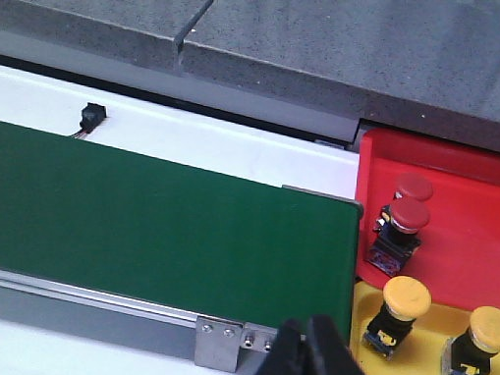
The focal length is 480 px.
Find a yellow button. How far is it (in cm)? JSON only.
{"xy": [406, 294], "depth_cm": 38.0}
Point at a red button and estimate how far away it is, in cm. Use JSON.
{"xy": [412, 186], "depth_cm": 46.8}
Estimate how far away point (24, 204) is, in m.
0.38
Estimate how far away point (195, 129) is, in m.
0.60
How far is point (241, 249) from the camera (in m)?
0.39
